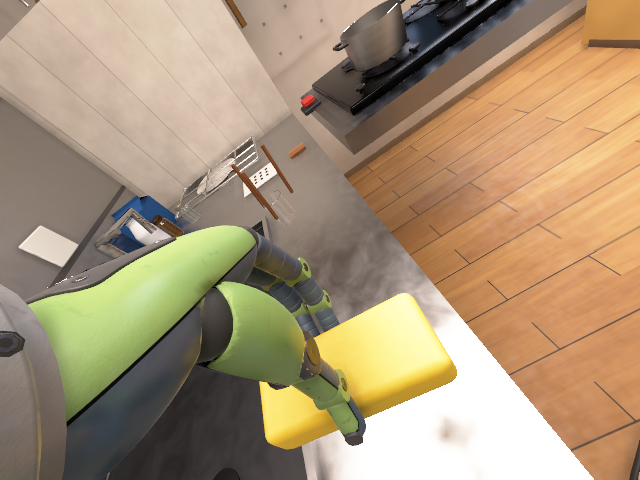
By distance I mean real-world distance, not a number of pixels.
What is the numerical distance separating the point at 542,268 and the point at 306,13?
192.0 cm

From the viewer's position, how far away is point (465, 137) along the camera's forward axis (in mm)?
1890

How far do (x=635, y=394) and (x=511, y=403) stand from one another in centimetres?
99.7

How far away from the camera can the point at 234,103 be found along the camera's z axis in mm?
1246

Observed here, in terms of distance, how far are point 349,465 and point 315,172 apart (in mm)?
726

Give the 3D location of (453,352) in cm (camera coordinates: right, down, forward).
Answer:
(18.2, 15.3, 34.7)

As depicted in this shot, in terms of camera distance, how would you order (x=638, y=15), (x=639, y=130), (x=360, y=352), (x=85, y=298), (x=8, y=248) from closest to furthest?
(x=85, y=298) < (x=360, y=352) < (x=8, y=248) < (x=639, y=130) < (x=638, y=15)

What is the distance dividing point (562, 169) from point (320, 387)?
1862mm

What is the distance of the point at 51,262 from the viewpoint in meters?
0.827

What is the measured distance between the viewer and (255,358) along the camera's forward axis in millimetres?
83

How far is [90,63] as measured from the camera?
102.8cm

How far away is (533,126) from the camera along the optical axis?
5.366ft

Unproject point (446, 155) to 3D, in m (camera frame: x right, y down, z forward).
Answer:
(0.935, -0.624, 1.880)

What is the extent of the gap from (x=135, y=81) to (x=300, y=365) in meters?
1.466

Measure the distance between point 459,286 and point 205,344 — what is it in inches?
56.41

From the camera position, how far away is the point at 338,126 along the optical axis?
2.987ft

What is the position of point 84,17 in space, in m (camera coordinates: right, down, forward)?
(-0.880, -0.831, 0.951)

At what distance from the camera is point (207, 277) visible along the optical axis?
0.256ft

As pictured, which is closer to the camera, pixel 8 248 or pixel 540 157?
pixel 8 248

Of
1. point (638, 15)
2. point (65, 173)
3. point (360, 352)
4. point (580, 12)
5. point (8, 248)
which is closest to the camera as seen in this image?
point (360, 352)

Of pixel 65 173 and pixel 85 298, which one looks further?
pixel 65 173

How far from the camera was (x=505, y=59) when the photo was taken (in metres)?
2.085
